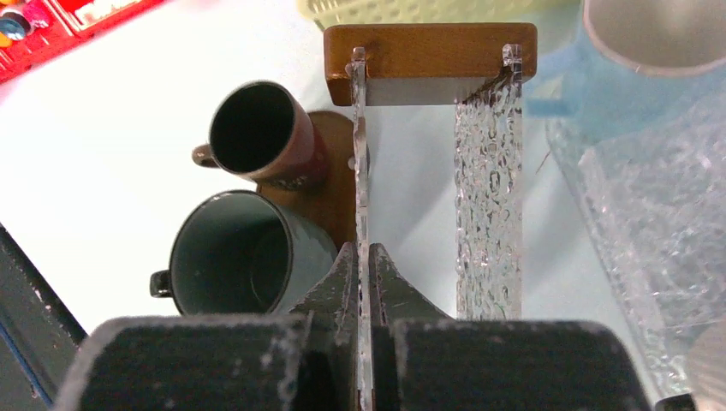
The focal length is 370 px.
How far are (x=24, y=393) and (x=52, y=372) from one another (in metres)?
0.039

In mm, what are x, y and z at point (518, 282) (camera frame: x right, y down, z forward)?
(54, 27, 130)

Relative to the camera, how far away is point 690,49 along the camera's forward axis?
18.0 cm

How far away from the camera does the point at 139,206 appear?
0.411m

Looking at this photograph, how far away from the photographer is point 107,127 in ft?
1.507

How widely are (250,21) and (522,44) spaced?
385 mm

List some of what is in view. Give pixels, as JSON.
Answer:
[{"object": "clear panel", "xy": [360, 154]}]

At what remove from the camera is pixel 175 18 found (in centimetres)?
46.8

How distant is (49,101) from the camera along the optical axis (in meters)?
0.508

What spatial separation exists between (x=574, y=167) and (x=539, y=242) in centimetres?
6.3

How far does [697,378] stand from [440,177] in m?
0.203

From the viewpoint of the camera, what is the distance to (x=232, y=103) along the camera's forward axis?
257mm

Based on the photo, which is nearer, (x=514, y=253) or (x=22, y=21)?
(x=514, y=253)

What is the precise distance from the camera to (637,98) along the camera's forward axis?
193mm

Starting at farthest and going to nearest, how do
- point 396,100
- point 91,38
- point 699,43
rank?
point 91,38 > point 699,43 > point 396,100

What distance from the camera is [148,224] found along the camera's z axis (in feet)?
1.316

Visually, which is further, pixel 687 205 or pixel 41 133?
pixel 41 133

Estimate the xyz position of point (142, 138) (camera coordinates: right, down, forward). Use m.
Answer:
(-0.266, -0.082, 0.434)
